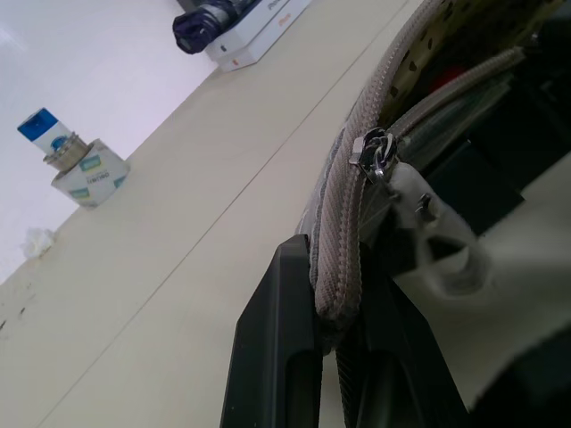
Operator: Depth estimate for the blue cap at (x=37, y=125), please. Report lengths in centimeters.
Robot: About 45.4 cm.
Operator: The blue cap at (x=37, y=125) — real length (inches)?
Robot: About 1.6 in.
